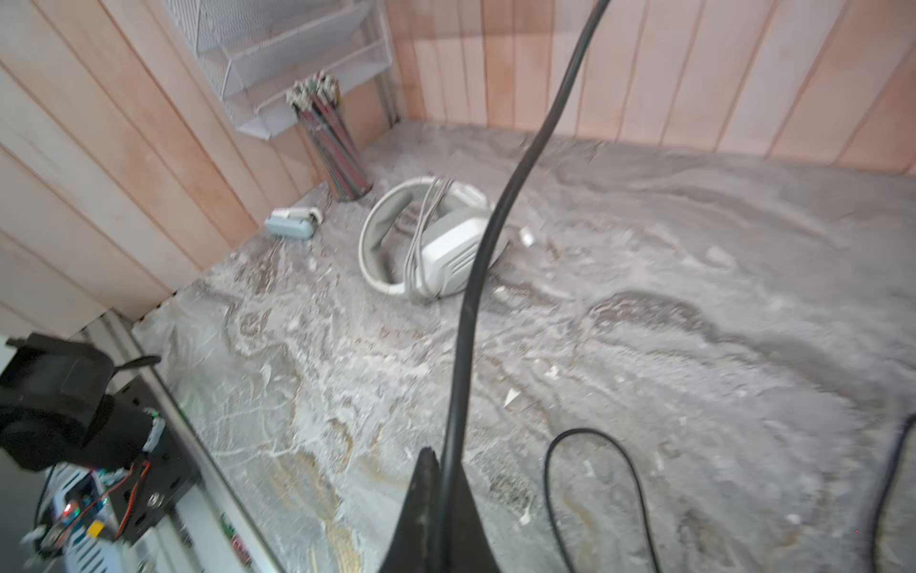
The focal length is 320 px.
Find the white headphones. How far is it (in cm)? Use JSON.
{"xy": [443, 245], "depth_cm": 33.9}
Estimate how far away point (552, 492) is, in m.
0.262
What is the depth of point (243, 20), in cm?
52.3
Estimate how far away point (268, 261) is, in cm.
55.1
